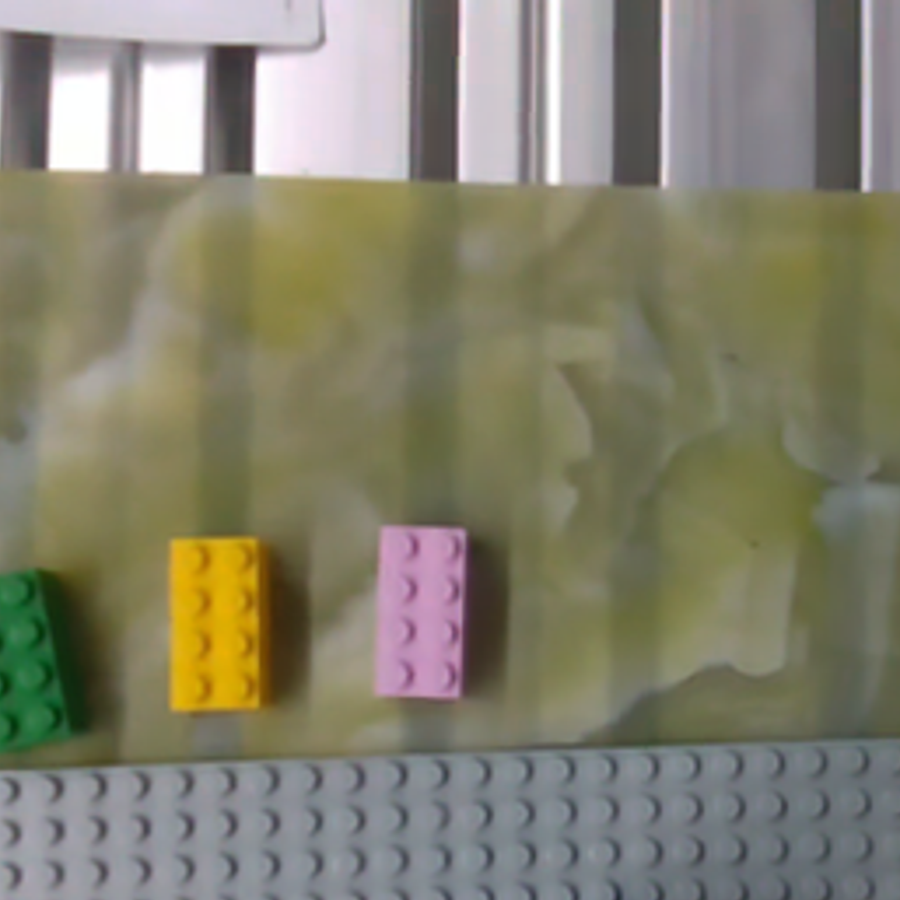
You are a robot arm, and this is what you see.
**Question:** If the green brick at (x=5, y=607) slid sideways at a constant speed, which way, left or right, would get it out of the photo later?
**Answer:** Right.

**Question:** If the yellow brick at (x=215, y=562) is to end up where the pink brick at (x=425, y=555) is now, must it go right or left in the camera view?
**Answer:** Right.

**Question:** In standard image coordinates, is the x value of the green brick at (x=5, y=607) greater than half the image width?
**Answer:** No.

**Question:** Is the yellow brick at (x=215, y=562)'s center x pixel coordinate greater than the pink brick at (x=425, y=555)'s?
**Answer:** No.

